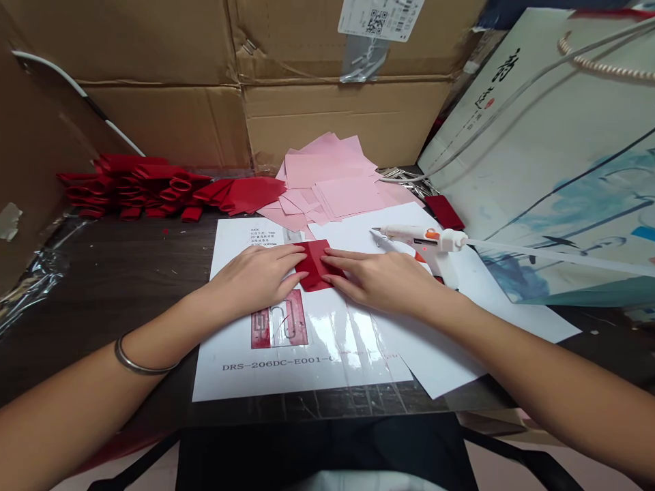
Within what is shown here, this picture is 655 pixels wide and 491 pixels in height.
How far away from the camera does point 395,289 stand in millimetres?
229

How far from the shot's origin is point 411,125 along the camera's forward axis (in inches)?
17.46

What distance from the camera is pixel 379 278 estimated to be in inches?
9.16

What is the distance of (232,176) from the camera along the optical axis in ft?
1.26

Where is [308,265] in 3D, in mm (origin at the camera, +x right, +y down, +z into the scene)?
(-28, 36, 303)

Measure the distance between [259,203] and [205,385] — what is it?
316 millimetres

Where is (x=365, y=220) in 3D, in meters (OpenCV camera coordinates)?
(0.059, -0.054, 0.372)

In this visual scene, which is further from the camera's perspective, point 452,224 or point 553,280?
point 452,224

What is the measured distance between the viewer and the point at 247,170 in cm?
38.1

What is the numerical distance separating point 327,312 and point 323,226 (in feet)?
0.56

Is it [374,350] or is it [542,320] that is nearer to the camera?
[374,350]

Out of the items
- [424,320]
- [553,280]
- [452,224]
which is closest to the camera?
[424,320]

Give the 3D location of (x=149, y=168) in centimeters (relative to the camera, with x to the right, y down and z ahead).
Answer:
(-29.8, -17.4, 32.3)

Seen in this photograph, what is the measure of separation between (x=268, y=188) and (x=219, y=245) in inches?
6.03

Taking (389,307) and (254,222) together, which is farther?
(254,222)

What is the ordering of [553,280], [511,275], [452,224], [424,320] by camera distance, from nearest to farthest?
[424,320], [553,280], [511,275], [452,224]

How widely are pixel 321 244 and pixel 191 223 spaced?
212 mm

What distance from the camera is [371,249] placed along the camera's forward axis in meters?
0.34

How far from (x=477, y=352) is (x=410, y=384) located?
7.6 cm

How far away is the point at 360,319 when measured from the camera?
263mm

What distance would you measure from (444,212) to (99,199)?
55.7 cm

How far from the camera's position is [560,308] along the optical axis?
1.051 ft

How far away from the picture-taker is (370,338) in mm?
250
